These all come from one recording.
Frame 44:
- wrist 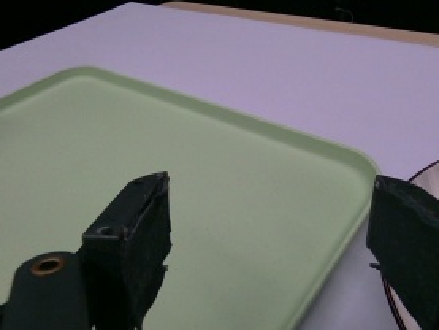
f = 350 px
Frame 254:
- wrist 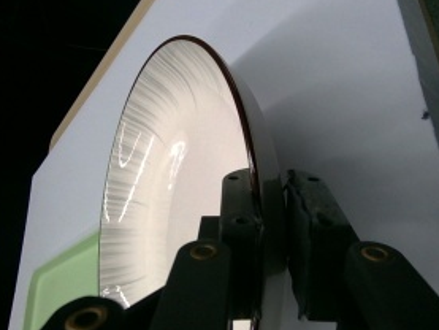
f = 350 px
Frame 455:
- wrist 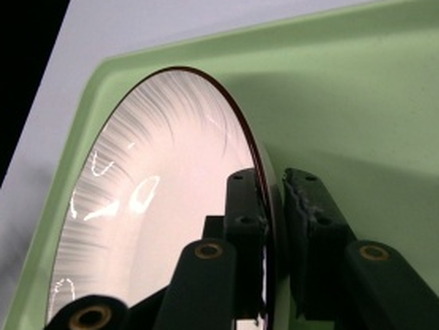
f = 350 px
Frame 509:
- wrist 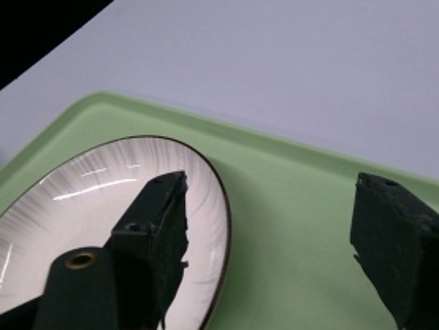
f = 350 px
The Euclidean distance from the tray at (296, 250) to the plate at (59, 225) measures 170 millimetres.
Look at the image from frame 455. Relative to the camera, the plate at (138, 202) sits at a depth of 208 millimetres.
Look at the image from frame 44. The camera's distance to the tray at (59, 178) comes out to 277 millimetres.
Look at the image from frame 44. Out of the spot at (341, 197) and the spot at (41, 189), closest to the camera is the spot at (341, 197).
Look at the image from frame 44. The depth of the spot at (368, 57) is 361 millimetres.
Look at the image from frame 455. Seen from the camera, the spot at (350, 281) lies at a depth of 64 millimetres.
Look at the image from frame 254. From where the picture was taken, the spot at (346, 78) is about 152 millimetres away.
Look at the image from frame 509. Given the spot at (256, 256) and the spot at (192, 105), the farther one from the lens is the spot at (192, 105).
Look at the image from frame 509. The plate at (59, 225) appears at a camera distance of 249 millimetres.
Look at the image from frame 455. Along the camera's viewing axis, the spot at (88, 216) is 214 millimetres out.
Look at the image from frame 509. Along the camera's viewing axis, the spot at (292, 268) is 174 millimetres out.
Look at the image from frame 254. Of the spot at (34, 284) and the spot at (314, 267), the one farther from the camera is the spot at (34, 284).
